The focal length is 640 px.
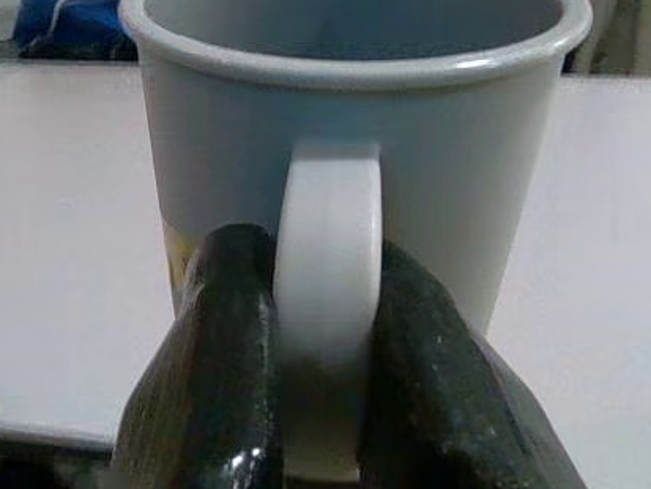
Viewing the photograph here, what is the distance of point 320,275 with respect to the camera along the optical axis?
7.2 centimetres

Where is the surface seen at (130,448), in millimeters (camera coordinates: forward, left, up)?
(60, 19, -20)

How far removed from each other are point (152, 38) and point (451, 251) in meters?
0.06

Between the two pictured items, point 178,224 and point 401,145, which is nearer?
point 401,145

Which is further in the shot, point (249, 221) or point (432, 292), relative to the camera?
point (249, 221)

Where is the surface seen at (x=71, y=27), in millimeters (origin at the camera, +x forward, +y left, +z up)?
(911, 383, 328)

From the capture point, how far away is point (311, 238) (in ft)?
0.24

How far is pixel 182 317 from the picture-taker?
0.07 metres

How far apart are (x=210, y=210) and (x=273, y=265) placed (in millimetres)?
29

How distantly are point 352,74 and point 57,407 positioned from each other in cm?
23.2

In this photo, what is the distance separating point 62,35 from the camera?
36.60 inches

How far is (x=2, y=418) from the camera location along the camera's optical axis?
252 millimetres

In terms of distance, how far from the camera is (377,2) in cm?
14.5

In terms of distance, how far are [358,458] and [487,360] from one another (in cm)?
2.2

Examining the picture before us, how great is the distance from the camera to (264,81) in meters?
0.08

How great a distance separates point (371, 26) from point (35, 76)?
777 mm

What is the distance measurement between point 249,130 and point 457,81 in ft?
0.09

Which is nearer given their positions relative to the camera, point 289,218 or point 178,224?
point 289,218

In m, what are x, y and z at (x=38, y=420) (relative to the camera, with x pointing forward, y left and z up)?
(0.253, 0.118, -0.072)

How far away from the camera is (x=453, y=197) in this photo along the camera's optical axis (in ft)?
0.32

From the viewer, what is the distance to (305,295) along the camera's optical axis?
2.80 inches
